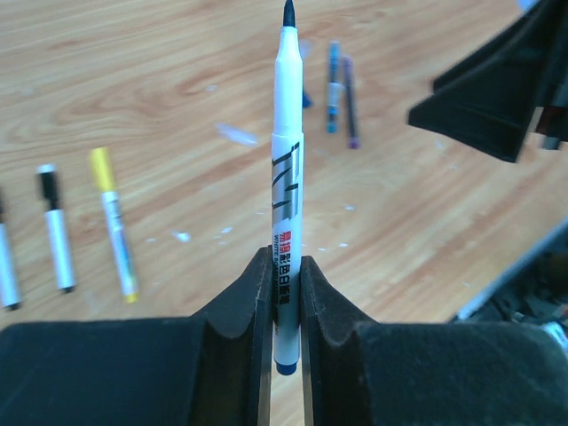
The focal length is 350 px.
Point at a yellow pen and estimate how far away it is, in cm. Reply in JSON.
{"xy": [99, 155], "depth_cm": 31.0}
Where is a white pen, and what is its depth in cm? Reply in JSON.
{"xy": [287, 135], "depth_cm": 10.2}
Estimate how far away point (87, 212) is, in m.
0.307
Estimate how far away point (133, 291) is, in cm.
30.0
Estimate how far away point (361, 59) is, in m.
0.430
